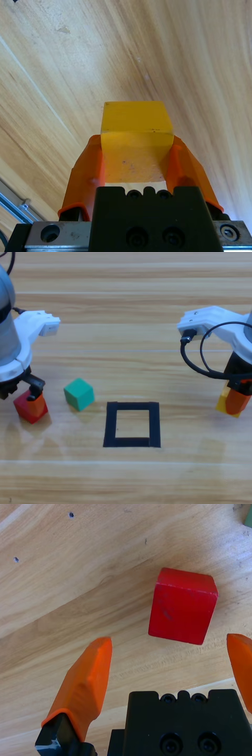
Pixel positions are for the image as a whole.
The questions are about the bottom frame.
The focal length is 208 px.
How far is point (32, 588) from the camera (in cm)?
18.8
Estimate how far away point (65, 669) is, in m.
0.237
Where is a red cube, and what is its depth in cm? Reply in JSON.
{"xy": [183, 606], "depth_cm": 13.3}
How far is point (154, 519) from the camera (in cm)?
14.6
